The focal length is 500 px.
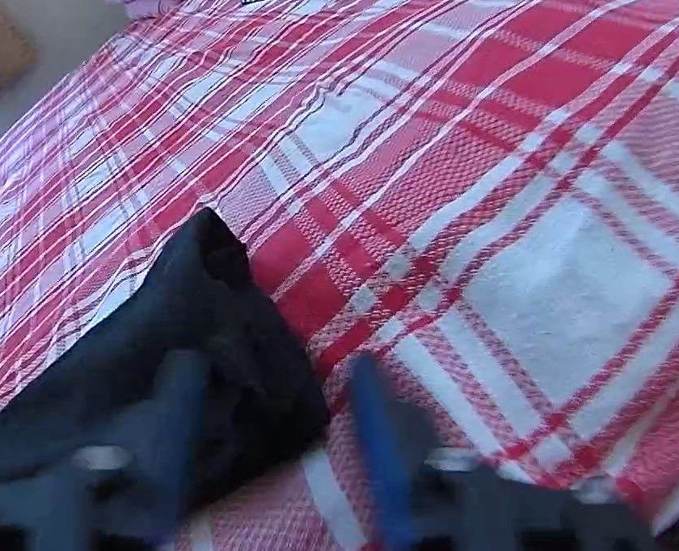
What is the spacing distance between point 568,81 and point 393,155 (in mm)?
79

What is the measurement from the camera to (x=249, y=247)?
0.220 m

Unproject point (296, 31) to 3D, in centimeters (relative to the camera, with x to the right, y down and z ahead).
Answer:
(-4.1, -25.7, 47.7)

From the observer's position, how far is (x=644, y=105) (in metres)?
0.134

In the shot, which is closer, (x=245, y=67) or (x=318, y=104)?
(x=318, y=104)

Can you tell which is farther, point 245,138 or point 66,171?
point 66,171

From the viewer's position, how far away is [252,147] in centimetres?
29.7

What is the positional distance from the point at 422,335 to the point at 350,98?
0.171 metres

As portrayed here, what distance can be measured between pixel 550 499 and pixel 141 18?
57.46 inches

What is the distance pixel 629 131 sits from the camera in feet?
0.432

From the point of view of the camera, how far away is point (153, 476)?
0.237ft

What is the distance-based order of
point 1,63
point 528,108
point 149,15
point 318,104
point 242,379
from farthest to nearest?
point 1,63 > point 149,15 > point 318,104 > point 528,108 > point 242,379

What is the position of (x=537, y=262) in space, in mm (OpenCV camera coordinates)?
(54, -3, 127)

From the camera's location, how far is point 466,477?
78 mm

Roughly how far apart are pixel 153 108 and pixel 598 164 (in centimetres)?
55.7

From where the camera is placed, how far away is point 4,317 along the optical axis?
1.295 ft

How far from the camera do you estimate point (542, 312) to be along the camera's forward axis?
11.8cm

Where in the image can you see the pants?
(219, 323)
